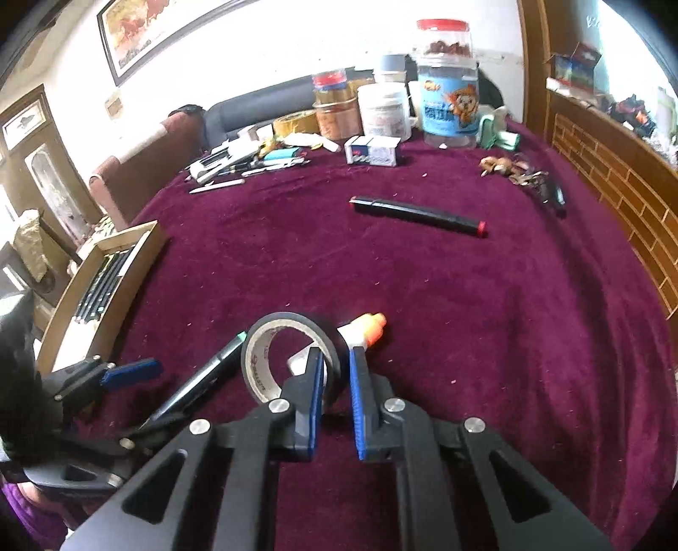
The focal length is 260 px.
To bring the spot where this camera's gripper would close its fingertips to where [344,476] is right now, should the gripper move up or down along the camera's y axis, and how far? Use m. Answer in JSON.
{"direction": "down", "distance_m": 0.076}

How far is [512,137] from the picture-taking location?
11.97 inches

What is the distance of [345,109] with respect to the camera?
400mm

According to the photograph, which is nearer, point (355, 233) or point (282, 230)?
point (355, 233)

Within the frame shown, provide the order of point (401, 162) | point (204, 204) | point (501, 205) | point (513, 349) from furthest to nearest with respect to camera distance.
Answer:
1. point (204, 204)
2. point (401, 162)
3. point (501, 205)
4. point (513, 349)

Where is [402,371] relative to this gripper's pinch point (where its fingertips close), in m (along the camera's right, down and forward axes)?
(0.042, 0.021, 0.033)

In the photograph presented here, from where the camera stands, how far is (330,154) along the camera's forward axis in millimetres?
409

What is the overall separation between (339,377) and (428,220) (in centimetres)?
19.3

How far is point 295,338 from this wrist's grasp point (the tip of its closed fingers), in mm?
73

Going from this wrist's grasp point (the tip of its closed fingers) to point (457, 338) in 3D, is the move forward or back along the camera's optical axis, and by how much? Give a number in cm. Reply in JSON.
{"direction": "forward", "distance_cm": 3.8}

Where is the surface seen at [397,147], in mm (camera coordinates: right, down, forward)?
(86, -196, 326)

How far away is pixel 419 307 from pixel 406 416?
5.18 inches

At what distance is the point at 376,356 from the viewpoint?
0.173 metres

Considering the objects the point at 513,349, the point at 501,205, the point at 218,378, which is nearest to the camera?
the point at 513,349

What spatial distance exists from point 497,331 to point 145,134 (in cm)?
181.6

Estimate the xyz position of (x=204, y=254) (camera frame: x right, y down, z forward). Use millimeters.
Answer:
(-165, -38, 294)

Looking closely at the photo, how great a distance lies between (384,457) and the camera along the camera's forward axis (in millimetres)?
62

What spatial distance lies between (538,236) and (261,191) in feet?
1.225

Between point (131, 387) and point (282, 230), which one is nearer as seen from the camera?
point (131, 387)

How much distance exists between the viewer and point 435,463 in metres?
0.050

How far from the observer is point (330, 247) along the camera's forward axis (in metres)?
0.254

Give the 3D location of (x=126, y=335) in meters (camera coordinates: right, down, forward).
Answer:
(-0.250, 0.059, 0.231)

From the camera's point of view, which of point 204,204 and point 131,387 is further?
point 204,204

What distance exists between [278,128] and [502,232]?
51.8 centimetres

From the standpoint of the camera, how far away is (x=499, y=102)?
0.983 metres

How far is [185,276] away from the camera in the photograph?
0.274m
